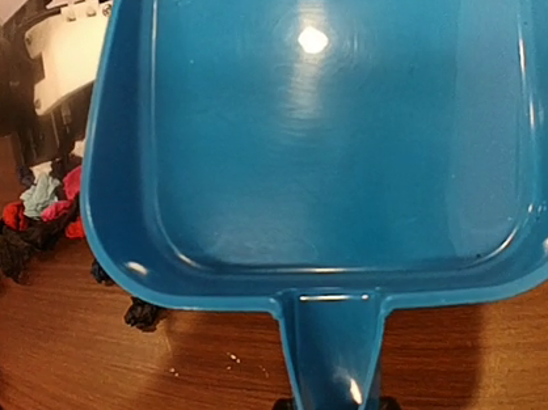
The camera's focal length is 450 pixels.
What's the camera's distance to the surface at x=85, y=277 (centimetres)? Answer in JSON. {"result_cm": 37}
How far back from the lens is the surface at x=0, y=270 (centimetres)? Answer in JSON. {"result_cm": 41}
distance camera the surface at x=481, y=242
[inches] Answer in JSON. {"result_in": 4}
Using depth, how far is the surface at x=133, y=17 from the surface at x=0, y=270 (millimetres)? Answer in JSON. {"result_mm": 405}
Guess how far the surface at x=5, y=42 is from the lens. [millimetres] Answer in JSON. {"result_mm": 226}
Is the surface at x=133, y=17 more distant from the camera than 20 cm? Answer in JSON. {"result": false}
